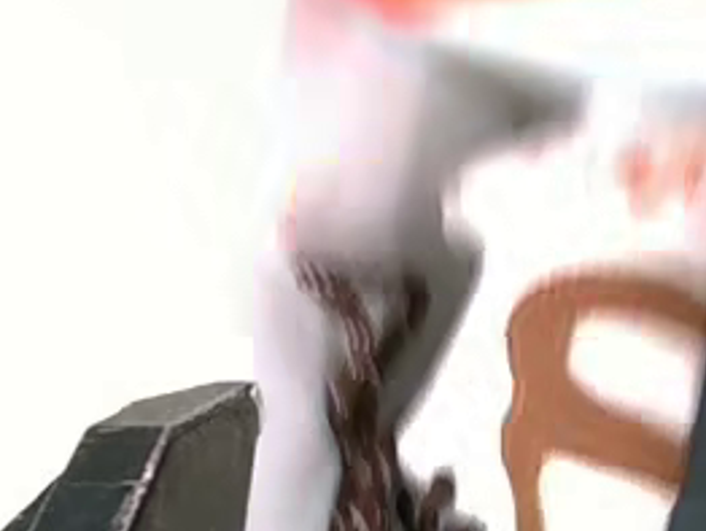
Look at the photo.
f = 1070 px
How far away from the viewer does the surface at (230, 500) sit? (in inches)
roughly 3.6 in
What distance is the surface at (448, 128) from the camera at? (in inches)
roughly 6.9 in
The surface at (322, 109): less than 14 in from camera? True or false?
true
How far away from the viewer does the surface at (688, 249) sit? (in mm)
roughly 144 mm
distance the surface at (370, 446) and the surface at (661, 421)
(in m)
roughly 0.058 m
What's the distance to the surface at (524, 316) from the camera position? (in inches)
roughly 6.2 in
